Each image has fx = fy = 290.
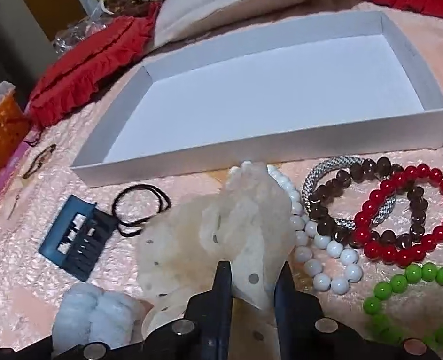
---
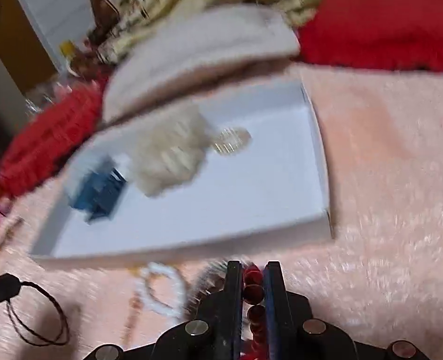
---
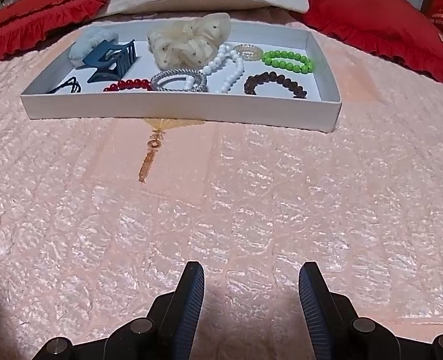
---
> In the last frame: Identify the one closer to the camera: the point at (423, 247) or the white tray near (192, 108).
point at (423, 247)
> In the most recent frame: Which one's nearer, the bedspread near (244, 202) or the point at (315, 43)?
bedspread near (244, 202)
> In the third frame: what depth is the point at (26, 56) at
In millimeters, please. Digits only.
409
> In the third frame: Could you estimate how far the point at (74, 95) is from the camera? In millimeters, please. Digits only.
250
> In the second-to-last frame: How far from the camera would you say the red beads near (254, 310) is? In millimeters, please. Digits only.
115
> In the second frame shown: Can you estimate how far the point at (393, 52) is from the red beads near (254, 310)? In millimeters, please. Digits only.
379
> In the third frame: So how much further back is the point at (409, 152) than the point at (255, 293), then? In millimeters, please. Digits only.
87
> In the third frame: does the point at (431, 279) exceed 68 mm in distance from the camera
Yes.
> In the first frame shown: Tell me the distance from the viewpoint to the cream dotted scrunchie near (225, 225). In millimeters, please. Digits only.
126
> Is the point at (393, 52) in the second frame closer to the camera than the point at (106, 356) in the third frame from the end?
No.
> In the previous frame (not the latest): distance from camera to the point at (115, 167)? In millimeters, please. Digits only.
408
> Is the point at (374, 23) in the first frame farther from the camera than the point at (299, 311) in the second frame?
Yes.
